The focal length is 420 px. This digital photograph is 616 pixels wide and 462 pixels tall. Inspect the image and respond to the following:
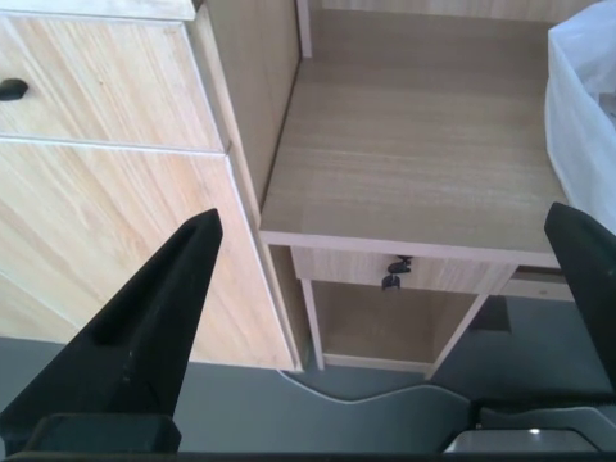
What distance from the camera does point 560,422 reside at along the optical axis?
3.176 ft

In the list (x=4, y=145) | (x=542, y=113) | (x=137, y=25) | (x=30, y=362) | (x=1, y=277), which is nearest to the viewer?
(x=137, y=25)

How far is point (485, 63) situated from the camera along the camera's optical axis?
640 millimetres

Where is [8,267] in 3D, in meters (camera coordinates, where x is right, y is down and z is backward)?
(-0.483, 0.060, -0.721)

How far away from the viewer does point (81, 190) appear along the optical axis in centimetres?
48.9

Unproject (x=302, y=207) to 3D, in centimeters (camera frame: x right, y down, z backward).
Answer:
(-0.5, -2.7, -50.1)

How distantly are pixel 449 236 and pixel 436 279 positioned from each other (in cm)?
11.1

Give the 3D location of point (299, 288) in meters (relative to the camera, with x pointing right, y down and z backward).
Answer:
(-0.014, 0.112, -0.824)

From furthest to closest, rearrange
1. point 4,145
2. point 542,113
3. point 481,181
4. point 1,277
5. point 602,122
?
point 1,277 → point 542,113 → point 481,181 → point 4,145 → point 602,122

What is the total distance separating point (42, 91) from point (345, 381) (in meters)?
0.91

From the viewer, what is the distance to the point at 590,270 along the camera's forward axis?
101mm

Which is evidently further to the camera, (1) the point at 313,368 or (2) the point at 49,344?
(2) the point at 49,344

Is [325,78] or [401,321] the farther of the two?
[401,321]

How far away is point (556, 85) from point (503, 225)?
183 millimetres

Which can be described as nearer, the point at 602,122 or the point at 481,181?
the point at 602,122

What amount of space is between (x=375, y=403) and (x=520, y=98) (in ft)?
2.52

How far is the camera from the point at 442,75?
2.056 feet

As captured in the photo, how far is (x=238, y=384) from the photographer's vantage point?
108.0cm

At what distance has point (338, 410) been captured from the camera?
1025mm

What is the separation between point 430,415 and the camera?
1.00 meters

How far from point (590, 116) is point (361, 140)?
264 mm

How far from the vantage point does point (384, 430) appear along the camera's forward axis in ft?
3.25

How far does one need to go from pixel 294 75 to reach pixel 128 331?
1.971 feet
